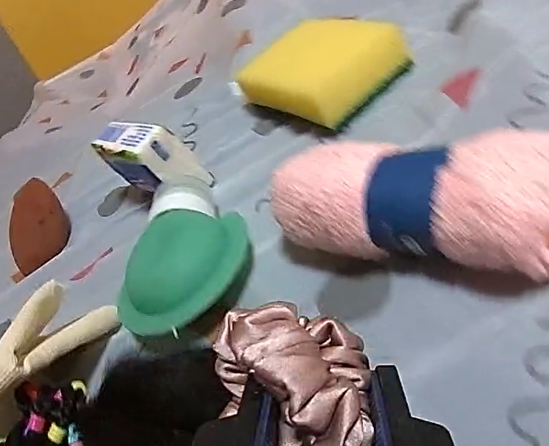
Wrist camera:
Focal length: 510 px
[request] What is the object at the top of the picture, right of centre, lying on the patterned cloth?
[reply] A kitchen sponge
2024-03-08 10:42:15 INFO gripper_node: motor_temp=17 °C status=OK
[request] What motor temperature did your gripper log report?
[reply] 17 °C
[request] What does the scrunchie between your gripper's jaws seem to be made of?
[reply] It seems to be made of shiny, satin-like fabric.
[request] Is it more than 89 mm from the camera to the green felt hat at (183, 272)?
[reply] Yep.
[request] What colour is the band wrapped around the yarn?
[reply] Dark blue
